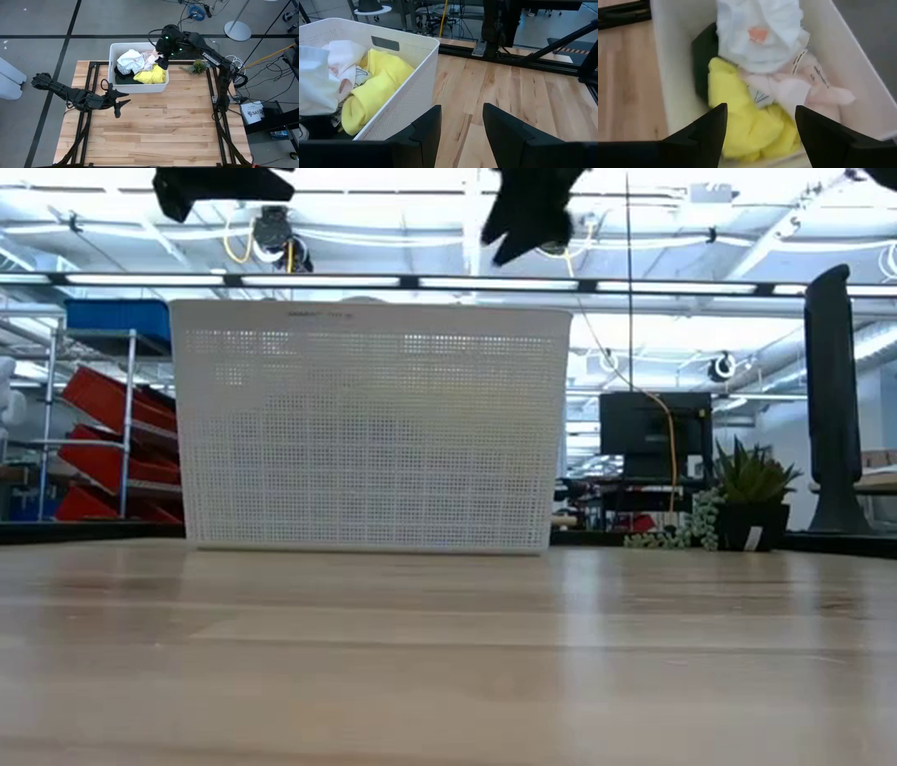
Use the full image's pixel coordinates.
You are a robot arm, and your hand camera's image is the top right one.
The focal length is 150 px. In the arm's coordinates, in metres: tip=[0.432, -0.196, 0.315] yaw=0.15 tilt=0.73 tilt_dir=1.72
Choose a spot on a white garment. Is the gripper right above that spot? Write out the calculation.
White garment: pixel (759, 28)
Going straight down, the gripper lands at: (754, 128)
Error right in the image ≈ 0.009 m
Error up in the image ≈ 0.159 m
Image right, in the arm's axes = (cos(yaw), sin(yaw)) = (cos(0.15), sin(0.15)) = (0.989, 0.149)
Image up, in the arm's axes = (-sin(yaw), cos(yaw)) = (-0.149, 0.989)
Move = error right × image right + error up × image up = 0.009 × (0.989, 0.149) + 0.159 × (-0.149, 0.989) = (-0.015, 0.159) m
New position = tip + move = (0.432, -0.196) + (-0.015, 0.159) = (0.417, -0.037) m
Length of the move = √((-0.015)² + 0.159²) = 0.160 m
Lined up (within 0.02 m)? 0.160 ≥ 0.02, so no
